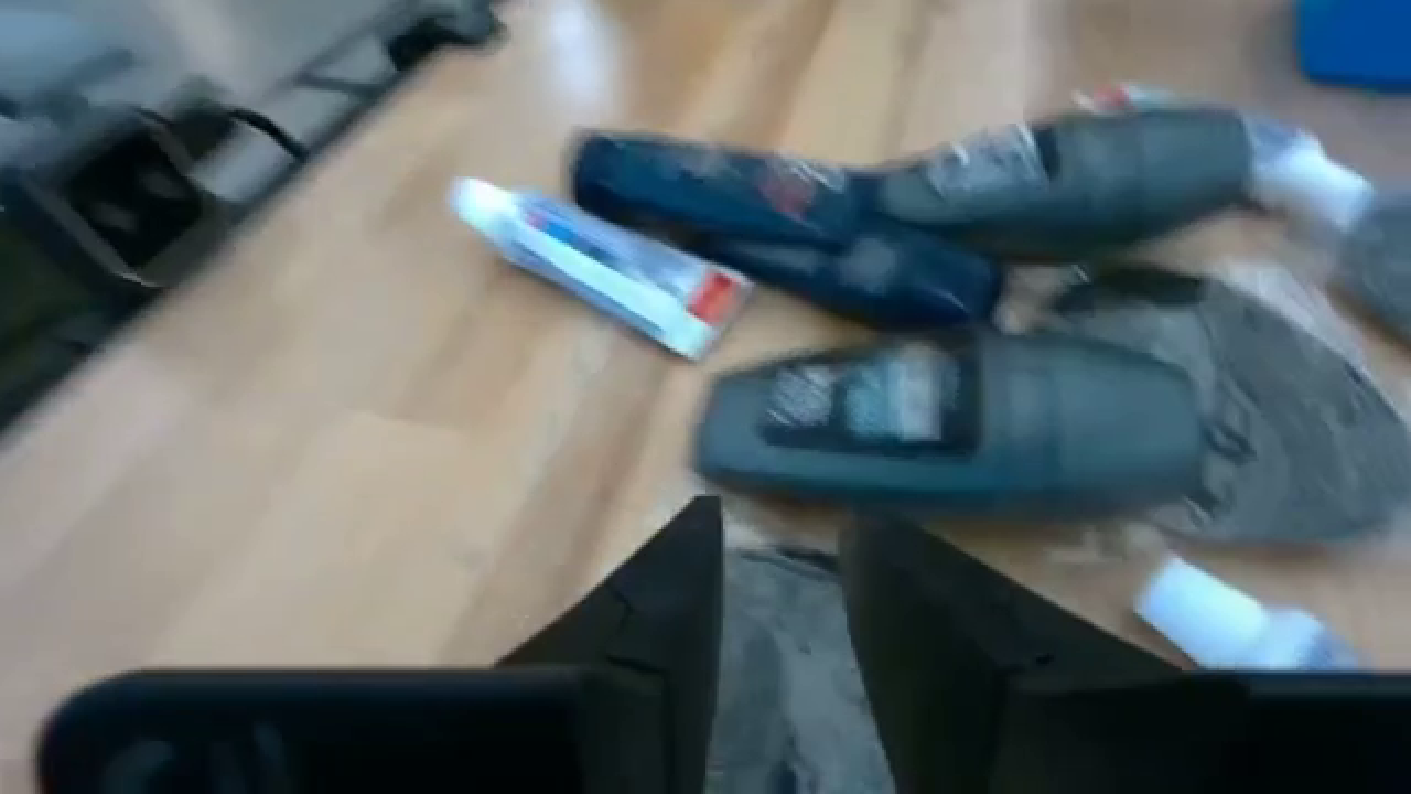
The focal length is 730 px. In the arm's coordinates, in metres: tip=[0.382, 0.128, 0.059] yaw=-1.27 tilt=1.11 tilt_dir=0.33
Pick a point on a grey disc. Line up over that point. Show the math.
Grey disc: at (1306, 477)
Spot straight below the gripper: (777, 682)
Gap right in the image: about 0.131 m
Gap up in the image: about 0.044 m
Image right, in the arm's axes = (cos(yaw), sin(yaw)) = (cos(-1.27), sin(-1.27)) = (0.296, -0.955)
Image up, in the arm's axes = (-sin(yaw), cos(yaw)) = (0.955, 0.296)
Move = gap right * image right + gap up * image up = 0.131 * (0.296, -0.955) + 0.044 * (0.955, 0.296) = (0.081, -0.112) m
Target = tip + move = (0.382, 0.128) + (0.081, -0.112) = (0.463, 0.016) m
Distance to move = sqrt(0.081^2 + (-0.112)^2) = 0.138 m
Lined up before the move (within 0.02 m)? 0.138 >= 0.02, so no
